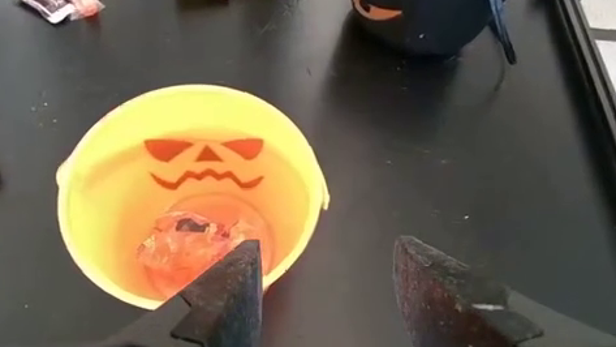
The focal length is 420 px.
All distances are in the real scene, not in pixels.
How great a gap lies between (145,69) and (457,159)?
1.053 feet

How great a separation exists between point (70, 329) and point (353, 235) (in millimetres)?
230

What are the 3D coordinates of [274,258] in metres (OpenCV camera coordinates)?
(-0.027, 0.065, 0.322)

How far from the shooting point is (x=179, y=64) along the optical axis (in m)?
0.432

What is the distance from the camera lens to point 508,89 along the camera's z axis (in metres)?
0.465

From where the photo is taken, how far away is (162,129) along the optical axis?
0.288m

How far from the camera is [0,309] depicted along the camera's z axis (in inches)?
11.64

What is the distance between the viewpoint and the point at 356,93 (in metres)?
0.438

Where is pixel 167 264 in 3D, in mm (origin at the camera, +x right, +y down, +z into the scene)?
(-109, 70, 318)

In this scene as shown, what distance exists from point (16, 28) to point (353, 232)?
16.10 inches

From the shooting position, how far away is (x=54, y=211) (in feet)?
1.110

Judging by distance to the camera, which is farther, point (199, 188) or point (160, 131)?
point (199, 188)

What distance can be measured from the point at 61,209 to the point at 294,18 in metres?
0.346

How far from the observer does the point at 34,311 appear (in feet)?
0.978

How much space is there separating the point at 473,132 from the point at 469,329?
1.274 ft

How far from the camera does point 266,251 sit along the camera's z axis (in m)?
0.329

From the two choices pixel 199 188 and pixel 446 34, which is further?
pixel 446 34

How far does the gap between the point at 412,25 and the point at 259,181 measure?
8.63 inches

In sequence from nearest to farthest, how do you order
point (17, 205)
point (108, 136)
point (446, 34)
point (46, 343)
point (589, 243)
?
point (108, 136) → point (46, 343) → point (17, 205) → point (589, 243) → point (446, 34)

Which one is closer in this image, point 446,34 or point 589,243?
point 589,243

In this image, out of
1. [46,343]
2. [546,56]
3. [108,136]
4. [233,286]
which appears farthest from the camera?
[546,56]

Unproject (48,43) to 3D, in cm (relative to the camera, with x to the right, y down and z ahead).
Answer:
(-26.9, -13.4, 42.7)

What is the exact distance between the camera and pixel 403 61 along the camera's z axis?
0.468 metres
